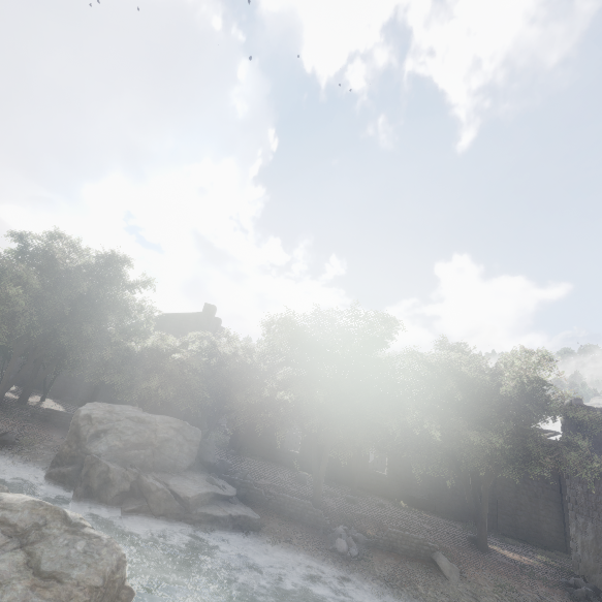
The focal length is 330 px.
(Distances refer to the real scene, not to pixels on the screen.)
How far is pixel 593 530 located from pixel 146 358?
28020mm

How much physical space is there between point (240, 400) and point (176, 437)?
20.2ft

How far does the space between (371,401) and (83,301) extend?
19.1 meters

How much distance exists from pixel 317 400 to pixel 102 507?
1075cm

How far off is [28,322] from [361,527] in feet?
74.5

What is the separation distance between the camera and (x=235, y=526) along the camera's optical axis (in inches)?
583

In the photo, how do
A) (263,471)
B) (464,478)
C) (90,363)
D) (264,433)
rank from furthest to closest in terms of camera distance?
(264,433)
(90,363)
(263,471)
(464,478)

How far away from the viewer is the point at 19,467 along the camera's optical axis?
586 inches

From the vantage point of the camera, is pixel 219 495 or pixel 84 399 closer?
pixel 219 495

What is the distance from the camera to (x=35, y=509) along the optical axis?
7.18 m

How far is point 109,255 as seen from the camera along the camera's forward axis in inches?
1019

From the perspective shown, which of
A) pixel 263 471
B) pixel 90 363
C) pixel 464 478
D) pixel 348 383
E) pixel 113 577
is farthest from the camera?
pixel 90 363

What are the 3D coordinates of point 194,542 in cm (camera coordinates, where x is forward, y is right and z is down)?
(1346, -431, 980)

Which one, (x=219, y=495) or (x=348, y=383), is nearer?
(x=219, y=495)

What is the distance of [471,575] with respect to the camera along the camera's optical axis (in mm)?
15769

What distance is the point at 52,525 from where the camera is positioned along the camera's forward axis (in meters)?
6.99

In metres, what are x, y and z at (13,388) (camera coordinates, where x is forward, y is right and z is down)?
(29.99, -26.23, 8.09)

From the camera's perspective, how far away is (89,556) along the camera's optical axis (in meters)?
6.76

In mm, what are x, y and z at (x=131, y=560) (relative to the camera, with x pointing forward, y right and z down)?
(11607, -5921, 9079)

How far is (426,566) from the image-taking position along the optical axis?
51.4 feet

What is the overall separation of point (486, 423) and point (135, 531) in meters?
18.1

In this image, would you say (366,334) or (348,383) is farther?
(348,383)

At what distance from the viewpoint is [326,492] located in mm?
22448
